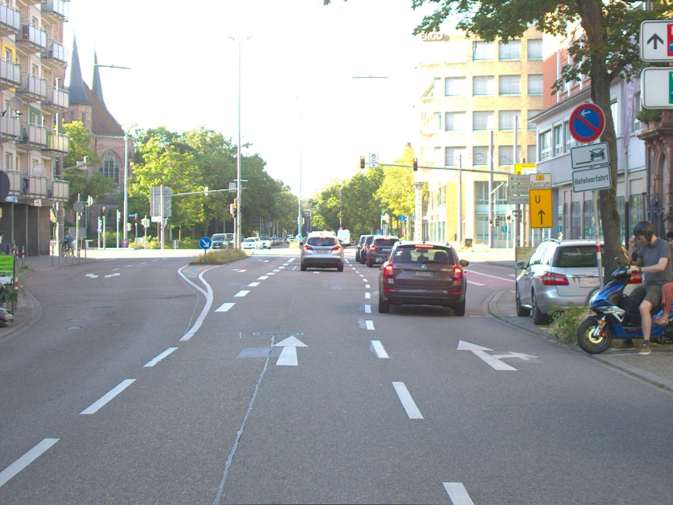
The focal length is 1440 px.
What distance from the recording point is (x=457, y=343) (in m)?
20.0

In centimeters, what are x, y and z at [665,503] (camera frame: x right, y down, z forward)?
(187, 141, 822)

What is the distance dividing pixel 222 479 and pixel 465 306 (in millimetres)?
19349

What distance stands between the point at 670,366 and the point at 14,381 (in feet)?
24.6

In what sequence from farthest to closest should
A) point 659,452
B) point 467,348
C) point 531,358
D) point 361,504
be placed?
1. point 467,348
2. point 531,358
3. point 659,452
4. point 361,504

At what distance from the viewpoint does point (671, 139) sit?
50220mm

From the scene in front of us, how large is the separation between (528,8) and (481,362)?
27.3ft

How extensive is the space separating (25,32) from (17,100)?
4496 mm

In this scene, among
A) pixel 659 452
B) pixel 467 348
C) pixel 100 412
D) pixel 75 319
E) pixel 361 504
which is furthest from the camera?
pixel 75 319

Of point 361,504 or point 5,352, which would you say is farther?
point 5,352

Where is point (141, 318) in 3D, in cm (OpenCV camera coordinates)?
(-358, 120, 2648)

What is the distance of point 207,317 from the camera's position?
25.9m

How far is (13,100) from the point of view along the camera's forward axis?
7621 cm

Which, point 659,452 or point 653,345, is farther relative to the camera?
point 653,345

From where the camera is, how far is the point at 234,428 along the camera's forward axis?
11.0m

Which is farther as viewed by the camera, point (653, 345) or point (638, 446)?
point (653, 345)

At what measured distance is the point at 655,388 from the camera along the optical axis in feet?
47.4

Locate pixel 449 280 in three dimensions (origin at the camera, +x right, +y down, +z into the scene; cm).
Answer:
(217, 53, 2758)

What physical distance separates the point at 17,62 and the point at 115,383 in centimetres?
6110

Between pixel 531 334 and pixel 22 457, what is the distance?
13.3 metres

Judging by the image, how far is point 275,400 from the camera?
12728 millimetres

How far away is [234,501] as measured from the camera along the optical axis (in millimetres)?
8023

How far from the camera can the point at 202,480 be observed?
8.68 m
